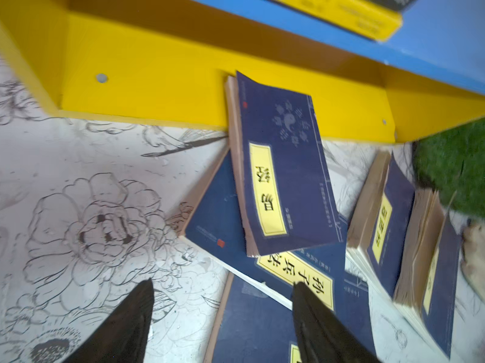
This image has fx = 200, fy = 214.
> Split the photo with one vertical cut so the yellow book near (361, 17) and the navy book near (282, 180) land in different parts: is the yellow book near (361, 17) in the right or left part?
right
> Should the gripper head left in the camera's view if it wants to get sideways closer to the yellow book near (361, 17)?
no
